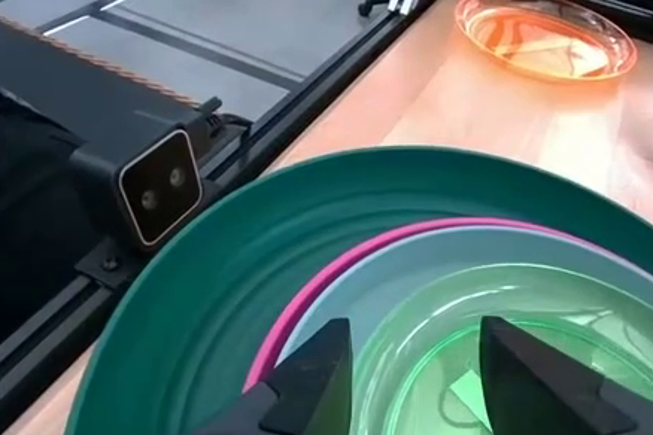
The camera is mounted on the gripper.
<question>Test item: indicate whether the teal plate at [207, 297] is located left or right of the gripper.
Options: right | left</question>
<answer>left</answer>
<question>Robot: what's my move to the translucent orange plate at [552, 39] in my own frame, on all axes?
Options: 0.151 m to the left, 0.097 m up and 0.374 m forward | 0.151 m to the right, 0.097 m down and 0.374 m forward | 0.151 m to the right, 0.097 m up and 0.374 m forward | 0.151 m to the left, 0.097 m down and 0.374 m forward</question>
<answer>0.151 m to the right, 0.097 m up and 0.374 m forward</answer>
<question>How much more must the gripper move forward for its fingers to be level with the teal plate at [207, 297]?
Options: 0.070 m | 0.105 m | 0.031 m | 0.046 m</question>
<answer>0.070 m</answer>
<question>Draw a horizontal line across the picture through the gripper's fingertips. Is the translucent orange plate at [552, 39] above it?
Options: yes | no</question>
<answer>yes</answer>
